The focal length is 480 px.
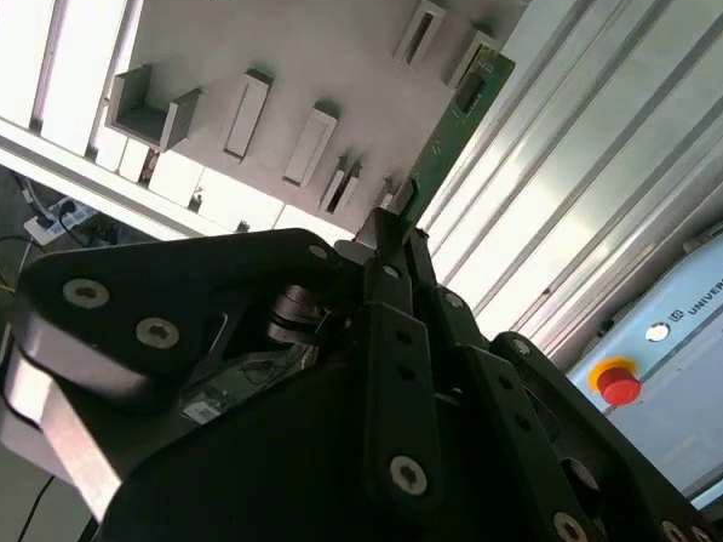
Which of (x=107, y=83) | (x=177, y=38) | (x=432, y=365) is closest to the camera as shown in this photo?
(x=432, y=365)

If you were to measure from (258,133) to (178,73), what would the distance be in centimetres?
6.2

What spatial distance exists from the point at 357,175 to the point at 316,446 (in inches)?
10.72

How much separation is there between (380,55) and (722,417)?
0.416 meters

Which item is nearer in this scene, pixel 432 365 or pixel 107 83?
pixel 432 365

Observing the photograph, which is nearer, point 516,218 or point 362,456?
point 362,456

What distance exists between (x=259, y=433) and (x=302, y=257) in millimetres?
48

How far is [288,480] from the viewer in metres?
0.063

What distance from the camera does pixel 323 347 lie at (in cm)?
11.1

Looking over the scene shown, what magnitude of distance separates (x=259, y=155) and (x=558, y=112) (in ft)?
0.672

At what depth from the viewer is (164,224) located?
0.372 m

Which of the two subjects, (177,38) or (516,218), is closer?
(177,38)

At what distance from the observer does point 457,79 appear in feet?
0.970

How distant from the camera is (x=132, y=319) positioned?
2.85 inches

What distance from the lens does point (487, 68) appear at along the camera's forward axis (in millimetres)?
152

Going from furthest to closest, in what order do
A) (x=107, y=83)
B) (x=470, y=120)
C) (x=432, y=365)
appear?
(x=107, y=83), (x=470, y=120), (x=432, y=365)

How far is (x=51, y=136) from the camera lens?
337 millimetres

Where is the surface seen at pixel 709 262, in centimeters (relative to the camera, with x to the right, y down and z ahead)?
(24.1, -0.6, 32.8)

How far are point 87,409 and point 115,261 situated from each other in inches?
0.99

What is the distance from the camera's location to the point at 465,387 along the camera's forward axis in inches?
3.74

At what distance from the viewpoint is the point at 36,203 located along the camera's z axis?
1240 mm

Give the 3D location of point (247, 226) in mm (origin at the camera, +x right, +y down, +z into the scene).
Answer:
(-88, -35, 373)

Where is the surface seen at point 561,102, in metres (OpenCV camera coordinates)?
(0.133, -0.112, 0.316)
